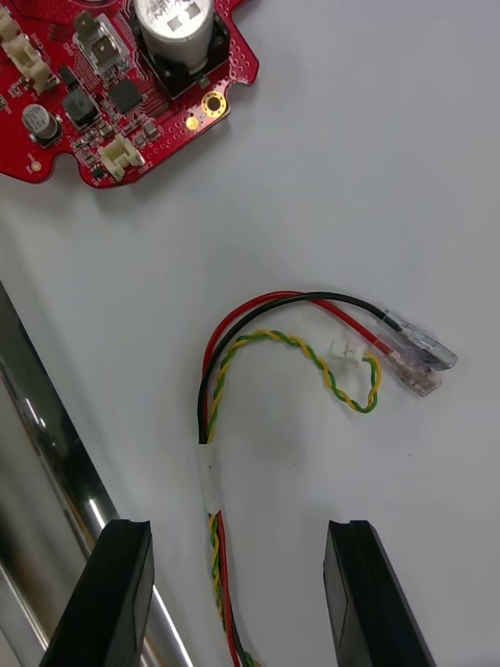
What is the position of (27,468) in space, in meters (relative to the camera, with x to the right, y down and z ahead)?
(-0.062, 0.039, 0.118)

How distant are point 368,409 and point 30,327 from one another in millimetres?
103

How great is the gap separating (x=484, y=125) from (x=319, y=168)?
42 mm

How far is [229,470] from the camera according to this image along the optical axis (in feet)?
0.418

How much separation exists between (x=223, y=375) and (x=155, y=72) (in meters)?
0.079

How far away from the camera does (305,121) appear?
0.105 meters

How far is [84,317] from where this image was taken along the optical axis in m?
0.120

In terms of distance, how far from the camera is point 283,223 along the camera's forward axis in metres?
0.111

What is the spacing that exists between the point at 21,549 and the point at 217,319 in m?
0.083

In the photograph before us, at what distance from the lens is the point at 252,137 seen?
10.6 cm

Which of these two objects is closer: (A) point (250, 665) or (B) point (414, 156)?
(B) point (414, 156)

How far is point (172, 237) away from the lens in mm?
113

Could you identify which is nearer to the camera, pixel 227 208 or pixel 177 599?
pixel 227 208

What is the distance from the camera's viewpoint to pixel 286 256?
11.2 cm

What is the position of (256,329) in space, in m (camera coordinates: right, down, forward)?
(0.004, -0.001, 0.117)

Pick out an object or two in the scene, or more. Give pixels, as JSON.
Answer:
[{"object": "red-and-yellow twisted cable", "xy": [210, 478]}]

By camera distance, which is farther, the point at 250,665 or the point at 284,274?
the point at 250,665

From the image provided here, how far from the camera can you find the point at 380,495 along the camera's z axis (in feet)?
0.413
